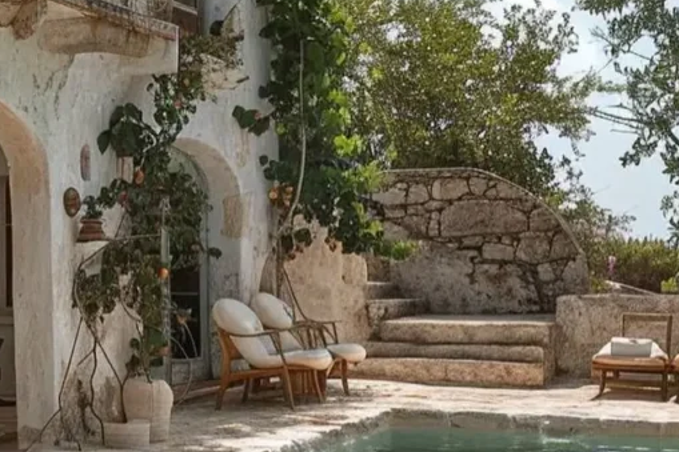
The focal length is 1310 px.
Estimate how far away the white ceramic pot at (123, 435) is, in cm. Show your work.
Edge pixels: (103, 435), (150, 435)
True size ≈ 33.6 cm
Apparent size = 150 - 103 = 47 px
Depth = focal length × true size / apparent size = 1310 × 33.6 / 47 = 936.5 cm
